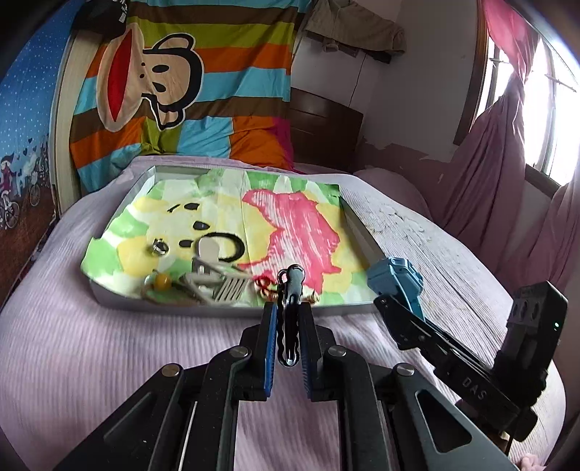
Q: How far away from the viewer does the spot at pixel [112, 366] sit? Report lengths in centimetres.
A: around 11.2 centimetres
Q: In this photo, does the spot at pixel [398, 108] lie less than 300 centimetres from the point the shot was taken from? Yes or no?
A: yes
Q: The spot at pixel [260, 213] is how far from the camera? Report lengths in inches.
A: around 13.3 inches
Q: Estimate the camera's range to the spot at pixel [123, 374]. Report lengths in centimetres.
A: around 11.3 centimetres
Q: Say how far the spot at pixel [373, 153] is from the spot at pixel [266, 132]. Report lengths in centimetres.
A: around 81.9 centimetres
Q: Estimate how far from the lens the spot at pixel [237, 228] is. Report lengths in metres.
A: around 0.296 metres
